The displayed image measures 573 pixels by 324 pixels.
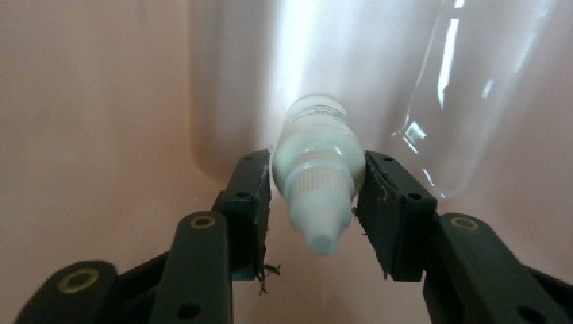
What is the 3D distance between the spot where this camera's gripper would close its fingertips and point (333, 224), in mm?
48

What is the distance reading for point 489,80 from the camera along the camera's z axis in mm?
126

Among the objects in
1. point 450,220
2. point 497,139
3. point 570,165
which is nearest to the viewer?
point 450,220

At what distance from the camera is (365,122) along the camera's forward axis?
138 mm

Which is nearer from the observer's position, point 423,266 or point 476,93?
point 423,266

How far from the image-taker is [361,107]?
0.135 m

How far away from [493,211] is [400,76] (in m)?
0.080

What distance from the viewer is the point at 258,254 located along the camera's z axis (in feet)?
0.257

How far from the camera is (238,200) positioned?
0.075m

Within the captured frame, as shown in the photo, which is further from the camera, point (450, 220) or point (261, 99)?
point (261, 99)

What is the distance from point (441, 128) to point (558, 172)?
0.149 feet

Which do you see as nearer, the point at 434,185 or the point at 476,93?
the point at 476,93

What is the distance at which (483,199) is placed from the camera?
14.4 centimetres

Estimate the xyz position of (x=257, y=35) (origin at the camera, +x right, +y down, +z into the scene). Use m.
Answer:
(-0.012, -0.053, 0.124)

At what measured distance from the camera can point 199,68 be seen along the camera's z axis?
0.131 m

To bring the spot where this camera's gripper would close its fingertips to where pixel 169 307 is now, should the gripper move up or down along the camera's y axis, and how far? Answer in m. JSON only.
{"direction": "down", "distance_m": 0.017}

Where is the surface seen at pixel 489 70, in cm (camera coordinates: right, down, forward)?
(8.7, -3.9, 12.5)

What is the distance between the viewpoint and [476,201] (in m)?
0.147

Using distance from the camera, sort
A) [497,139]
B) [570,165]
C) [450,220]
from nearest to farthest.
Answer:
[450,220] → [570,165] → [497,139]

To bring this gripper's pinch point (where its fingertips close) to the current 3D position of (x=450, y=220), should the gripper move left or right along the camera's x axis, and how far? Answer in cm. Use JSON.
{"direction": "right", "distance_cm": 3.1}

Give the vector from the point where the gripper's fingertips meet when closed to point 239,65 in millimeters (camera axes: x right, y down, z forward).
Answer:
(-29, -49, 17)

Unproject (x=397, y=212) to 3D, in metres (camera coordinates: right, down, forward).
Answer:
(0.029, 0.013, 0.075)

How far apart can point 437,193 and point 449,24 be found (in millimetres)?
81

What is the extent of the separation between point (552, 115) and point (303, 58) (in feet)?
0.341

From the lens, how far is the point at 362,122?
0.453ft

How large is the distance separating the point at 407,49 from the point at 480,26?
2.9 centimetres
